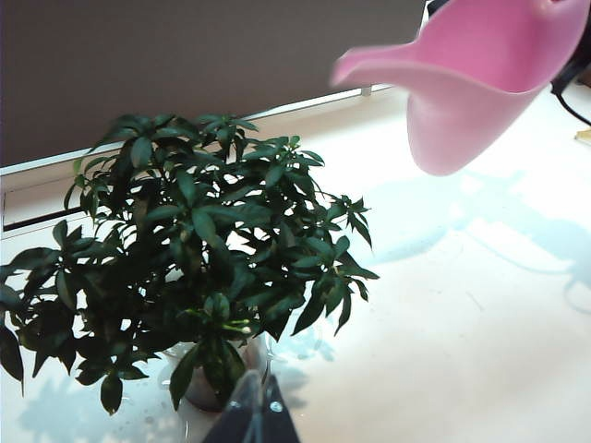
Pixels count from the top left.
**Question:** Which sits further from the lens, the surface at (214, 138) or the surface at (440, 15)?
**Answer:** That would be the surface at (440, 15).

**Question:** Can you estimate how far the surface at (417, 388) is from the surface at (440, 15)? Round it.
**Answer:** About 38 centimetres.

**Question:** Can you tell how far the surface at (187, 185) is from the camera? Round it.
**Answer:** Its depth is about 22 centimetres.

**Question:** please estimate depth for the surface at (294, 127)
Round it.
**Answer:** 82 centimetres or so.

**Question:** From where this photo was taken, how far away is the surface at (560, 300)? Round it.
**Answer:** It's roughly 55 centimetres from the lens.

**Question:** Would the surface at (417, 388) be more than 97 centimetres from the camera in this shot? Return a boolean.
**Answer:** false

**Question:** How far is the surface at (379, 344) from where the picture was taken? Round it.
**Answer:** Around 50 centimetres.

